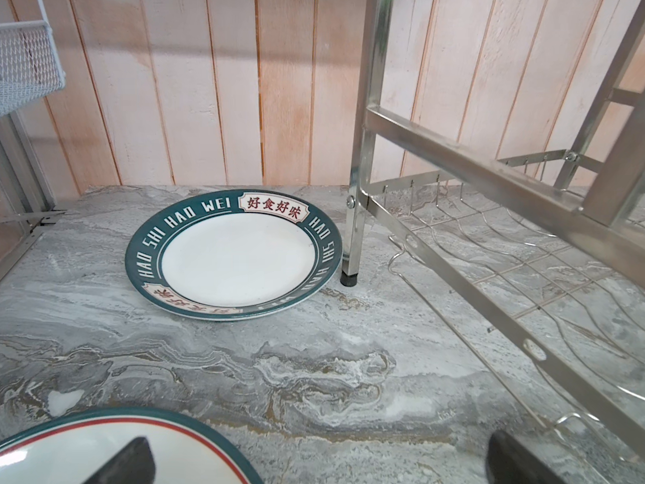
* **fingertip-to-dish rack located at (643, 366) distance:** 0.306 m.
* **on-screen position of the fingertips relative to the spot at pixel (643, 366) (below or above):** Below.
